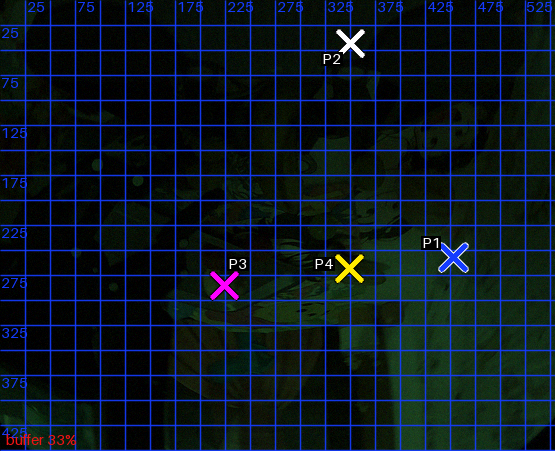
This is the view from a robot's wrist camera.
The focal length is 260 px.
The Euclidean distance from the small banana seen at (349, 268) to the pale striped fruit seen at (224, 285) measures 147 millimetres.
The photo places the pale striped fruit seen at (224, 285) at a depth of 270 millimetres.
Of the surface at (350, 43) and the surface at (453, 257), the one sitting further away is the surface at (453, 257).
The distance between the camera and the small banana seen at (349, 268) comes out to 295 millimetres.
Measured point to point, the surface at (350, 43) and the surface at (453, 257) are 288 millimetres apart.
